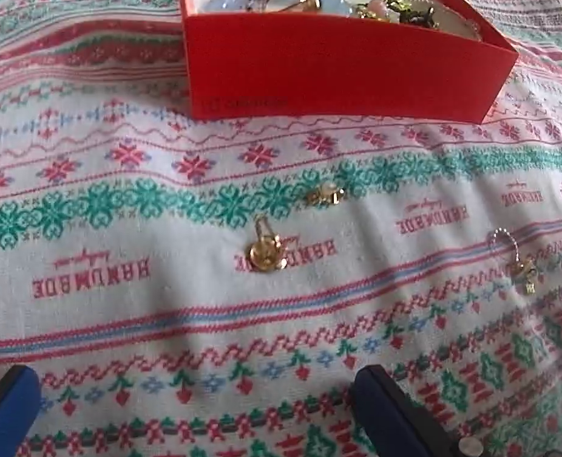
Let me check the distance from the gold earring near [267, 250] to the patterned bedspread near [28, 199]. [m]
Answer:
0.090 m
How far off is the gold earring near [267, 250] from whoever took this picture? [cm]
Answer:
13.4 cm
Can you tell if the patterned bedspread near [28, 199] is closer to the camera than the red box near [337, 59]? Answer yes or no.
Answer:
yes
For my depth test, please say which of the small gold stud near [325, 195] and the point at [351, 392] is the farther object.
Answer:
the small gold stud near [325, 195]
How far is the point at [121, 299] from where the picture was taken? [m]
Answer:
0.108 m
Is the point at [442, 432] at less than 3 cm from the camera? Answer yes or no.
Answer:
no
